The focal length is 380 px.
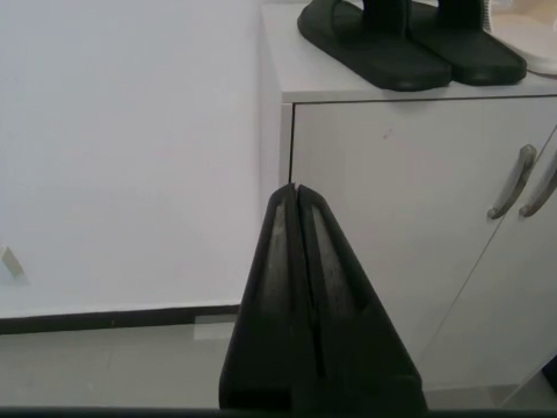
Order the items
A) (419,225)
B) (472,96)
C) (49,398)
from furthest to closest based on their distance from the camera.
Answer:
(49,398)
(419,225)
(472,96)

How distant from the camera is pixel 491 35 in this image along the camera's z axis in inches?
13.98

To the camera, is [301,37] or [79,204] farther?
[79,204]

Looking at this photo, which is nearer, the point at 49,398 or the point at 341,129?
the point at 341,129

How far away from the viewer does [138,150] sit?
607 millimetres

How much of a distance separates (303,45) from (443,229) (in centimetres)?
24.0

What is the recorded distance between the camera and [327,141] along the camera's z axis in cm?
31.4

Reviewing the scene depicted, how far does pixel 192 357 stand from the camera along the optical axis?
34.18 inches

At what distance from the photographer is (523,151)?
1.154 ft

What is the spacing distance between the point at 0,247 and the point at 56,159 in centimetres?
25.3

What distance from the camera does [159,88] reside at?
0.551 meters

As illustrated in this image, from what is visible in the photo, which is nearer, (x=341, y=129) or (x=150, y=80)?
(x=341, y=129)

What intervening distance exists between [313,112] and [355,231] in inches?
5.81

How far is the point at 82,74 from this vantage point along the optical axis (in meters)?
0.524

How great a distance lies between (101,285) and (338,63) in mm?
706

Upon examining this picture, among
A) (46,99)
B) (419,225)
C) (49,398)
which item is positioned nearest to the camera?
(419,225)

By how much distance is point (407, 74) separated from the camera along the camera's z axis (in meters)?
0.283

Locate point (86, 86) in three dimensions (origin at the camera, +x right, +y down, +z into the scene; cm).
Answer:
(-27.9, -17.7, 53.5)

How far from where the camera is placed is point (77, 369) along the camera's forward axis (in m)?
0.826

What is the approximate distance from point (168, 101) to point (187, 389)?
61.7cm

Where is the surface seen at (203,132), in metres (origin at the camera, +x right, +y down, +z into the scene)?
(-0.121, -0.121, 0.598)

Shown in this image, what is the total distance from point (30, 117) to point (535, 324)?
0.829 metres

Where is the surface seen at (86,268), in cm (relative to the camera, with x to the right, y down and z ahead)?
(-40.0, 12.4, 76.3)
